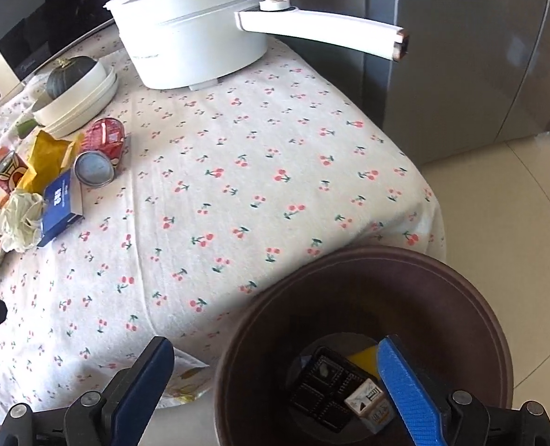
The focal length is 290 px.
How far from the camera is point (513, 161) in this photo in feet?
1.971

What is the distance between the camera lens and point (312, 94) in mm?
328

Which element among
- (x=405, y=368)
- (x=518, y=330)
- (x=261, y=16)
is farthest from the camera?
(x=518, y=330)

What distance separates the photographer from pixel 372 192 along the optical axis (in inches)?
9.09

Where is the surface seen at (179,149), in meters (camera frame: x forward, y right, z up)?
(0.301, -0.105, 0.084)

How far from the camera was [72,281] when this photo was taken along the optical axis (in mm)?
224

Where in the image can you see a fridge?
(460, 41)

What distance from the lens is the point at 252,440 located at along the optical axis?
205 mm

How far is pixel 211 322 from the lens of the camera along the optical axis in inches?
8.31

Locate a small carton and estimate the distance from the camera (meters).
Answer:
(369, 405), 0.322 meters

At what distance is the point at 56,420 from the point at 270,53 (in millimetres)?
505

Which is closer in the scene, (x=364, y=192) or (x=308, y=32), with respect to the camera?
(x=364, y=192)

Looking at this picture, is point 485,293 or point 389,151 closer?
point 389,151

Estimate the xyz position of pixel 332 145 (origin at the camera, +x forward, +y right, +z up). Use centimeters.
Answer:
(27.0, 5.5, 7.7)

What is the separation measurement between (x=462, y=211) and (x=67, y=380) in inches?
28.77

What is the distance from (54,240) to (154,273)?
0.164m

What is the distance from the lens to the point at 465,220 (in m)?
0.530

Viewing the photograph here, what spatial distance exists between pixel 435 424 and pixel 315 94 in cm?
34.5

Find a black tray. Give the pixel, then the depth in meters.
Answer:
[326,388], 0.373 meters

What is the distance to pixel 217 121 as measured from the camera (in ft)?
1.048
